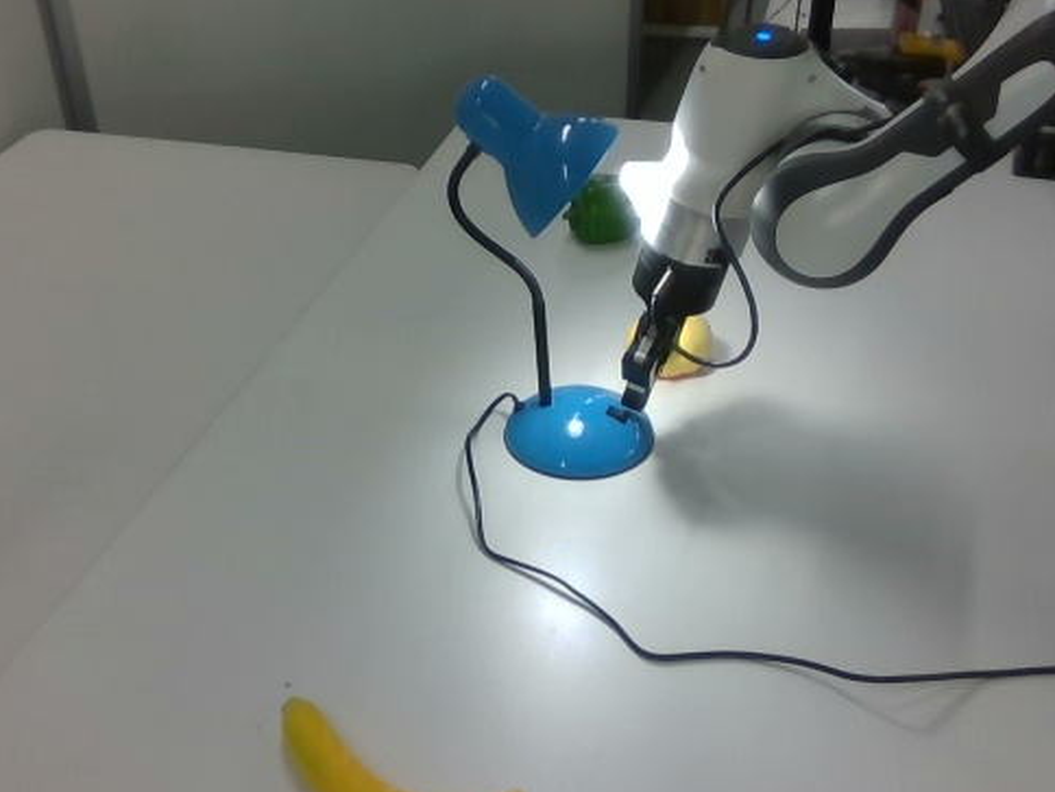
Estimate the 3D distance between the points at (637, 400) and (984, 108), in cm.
41.9
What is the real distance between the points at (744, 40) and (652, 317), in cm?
23.9
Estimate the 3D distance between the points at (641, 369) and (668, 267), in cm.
9.1
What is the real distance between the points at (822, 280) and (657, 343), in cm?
19.9
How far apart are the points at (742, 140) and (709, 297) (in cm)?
15.3
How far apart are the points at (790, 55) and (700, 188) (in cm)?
11.8
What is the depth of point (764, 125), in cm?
98.6
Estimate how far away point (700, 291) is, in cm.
109.5
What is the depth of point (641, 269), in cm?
110.8
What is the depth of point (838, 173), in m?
0.911
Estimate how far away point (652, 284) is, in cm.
110.1
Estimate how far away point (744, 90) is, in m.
0.971
